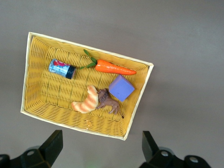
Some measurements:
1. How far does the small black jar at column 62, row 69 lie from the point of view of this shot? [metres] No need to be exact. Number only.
0.44
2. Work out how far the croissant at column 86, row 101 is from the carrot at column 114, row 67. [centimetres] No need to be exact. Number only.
16
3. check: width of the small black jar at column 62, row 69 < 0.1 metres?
yes
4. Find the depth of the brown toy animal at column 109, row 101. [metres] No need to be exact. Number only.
0.49
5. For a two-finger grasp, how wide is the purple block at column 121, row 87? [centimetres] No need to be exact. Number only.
7
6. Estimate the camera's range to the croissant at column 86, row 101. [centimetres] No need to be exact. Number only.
49
